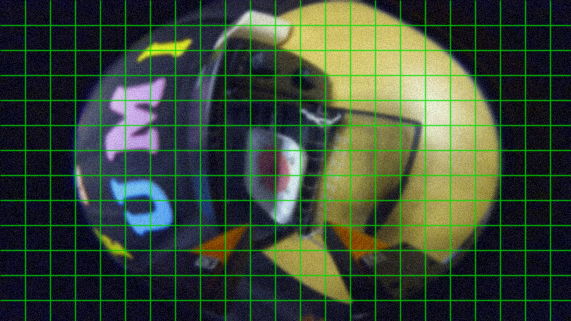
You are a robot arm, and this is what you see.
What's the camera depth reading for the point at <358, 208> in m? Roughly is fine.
approximately 0.23 meters
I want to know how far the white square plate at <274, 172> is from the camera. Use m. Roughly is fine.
approximately 0.21 meters
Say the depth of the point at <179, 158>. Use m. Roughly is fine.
approximately 0.50 meters
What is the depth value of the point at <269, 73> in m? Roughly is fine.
approximately 0.12 meters
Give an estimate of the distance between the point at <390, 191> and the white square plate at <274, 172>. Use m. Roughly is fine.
approximately 0.18 meters
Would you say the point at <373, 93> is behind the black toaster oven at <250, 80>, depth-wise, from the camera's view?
yep
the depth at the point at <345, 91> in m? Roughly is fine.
approximately 0.21 meters
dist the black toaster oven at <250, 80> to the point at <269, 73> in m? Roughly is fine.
approximately 0.02 meters
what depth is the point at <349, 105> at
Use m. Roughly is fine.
approximately 0.21 meters
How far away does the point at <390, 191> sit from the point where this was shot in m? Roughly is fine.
approximately 0.19 meters
